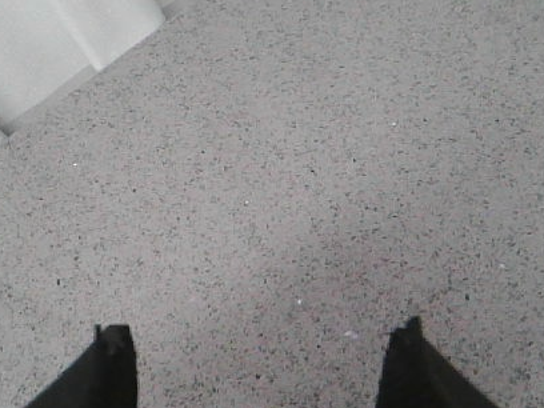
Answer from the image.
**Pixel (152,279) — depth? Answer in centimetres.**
Around 44 centimetres

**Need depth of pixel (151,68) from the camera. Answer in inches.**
Around 20 inches

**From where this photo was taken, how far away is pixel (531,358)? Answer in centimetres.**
Around 38 centimetres

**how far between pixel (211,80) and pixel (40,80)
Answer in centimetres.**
Around 13 centimetres

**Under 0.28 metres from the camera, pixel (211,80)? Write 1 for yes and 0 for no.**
0

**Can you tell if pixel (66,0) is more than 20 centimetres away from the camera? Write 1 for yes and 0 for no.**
1

